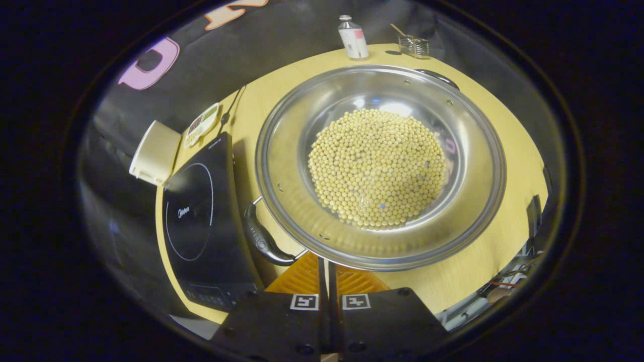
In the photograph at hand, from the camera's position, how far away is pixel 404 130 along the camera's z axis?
19.6 cm

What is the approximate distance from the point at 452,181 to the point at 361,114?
0.169m

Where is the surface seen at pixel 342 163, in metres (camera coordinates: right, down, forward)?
(0.026, -0.033, 0.209)

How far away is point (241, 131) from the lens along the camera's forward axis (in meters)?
0.311

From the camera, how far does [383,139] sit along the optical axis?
203 mm

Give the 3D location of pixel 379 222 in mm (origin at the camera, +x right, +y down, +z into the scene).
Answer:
(66, 50, 176)

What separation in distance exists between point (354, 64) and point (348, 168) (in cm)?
35.2

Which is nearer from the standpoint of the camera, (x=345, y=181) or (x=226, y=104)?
(x=345, y=181)

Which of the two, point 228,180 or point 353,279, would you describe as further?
point 228,180

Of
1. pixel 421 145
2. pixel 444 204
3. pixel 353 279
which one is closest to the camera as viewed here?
pixel 353 279

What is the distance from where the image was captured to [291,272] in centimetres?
9.9

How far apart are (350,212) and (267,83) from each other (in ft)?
1.561

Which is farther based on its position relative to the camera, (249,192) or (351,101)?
(249,192)

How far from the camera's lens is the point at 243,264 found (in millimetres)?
164

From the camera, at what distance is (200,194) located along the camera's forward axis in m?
0.216

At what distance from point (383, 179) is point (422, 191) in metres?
0.056

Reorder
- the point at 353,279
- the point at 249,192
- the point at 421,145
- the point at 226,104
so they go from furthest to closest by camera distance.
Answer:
the point at 226,104
the point at 249,192
the point at 421,145
the point at 353,279

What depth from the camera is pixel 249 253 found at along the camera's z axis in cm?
17.6

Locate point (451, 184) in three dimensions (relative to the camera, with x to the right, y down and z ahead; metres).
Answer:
(0.169, 0.000, 0.163)

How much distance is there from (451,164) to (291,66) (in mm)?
547

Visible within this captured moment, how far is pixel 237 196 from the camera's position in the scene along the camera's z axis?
25.1cm

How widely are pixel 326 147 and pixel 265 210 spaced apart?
0.453ft

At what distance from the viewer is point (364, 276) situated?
3.71 inches
